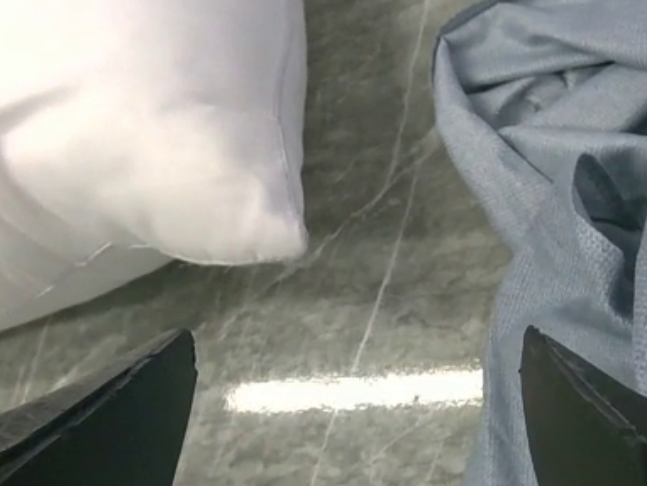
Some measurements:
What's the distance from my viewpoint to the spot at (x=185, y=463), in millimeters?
483 mm
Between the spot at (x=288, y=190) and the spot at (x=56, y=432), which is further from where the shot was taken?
the spot at (x=288, y=190)
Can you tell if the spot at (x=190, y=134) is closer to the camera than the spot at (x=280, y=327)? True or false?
true
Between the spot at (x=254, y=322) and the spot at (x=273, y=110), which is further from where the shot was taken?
the spot at (x=254, y=322)
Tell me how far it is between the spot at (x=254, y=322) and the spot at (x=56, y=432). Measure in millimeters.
401 mm
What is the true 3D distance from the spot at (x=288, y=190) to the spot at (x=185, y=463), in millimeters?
249 mm
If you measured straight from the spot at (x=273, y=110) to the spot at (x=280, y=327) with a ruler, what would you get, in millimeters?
179 mm
